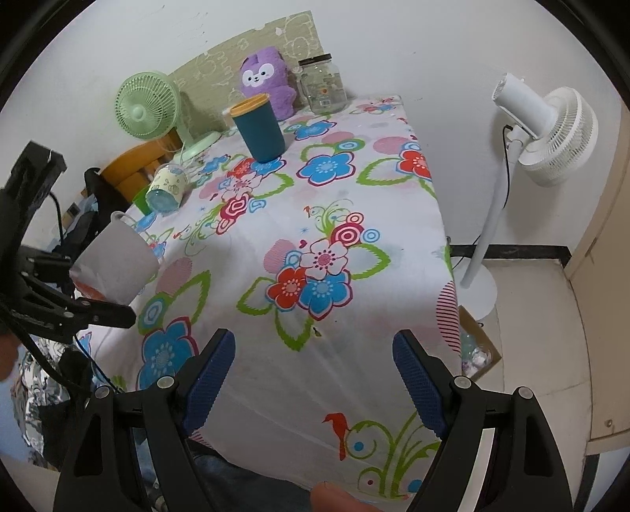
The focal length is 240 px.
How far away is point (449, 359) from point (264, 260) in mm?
175

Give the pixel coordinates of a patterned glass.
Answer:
(167, 189)

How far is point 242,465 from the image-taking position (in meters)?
0.116

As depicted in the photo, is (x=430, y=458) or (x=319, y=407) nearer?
(x=430, y=458)

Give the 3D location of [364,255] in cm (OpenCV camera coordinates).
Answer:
(4.2, -1.1, 19.4)

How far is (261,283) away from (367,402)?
13.0 centimetres

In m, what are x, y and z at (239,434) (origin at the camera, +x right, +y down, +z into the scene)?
(-0.050, 0.112, 0.130)

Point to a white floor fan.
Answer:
(551, 130)

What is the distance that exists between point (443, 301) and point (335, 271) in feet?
0.285

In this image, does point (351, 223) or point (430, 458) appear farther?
point (351, 223)

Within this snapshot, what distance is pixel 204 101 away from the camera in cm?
58.1

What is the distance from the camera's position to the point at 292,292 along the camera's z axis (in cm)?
19.2

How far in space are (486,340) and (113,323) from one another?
0.881 metres

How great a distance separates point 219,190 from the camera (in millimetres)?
353

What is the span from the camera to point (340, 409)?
0.128 m

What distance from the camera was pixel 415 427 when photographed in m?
0.108

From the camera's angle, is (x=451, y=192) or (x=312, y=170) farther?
(x=451, y=192)

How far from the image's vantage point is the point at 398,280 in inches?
6.75

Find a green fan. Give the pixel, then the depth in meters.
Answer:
(148, 106), 0.403 meters

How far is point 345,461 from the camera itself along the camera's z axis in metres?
0.106

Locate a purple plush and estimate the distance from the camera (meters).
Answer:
[268,85], 0.458 meters

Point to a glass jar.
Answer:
(321,85)
